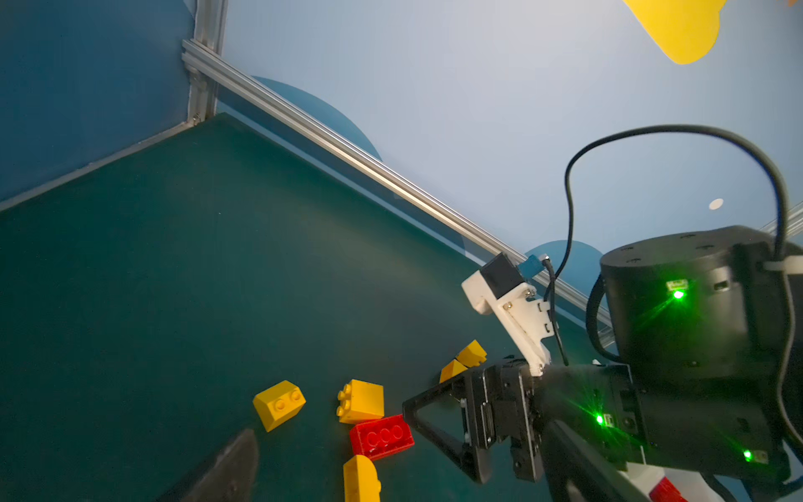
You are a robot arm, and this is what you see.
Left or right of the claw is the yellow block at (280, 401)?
Left, judging by the image.

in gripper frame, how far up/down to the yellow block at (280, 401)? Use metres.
You'd move 0.117 m down.

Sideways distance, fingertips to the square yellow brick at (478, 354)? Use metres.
It's 0.130 m right.

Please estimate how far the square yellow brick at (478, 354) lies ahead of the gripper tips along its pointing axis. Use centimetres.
Roughly 26.9 cm.

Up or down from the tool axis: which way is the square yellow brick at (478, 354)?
You'd move down.

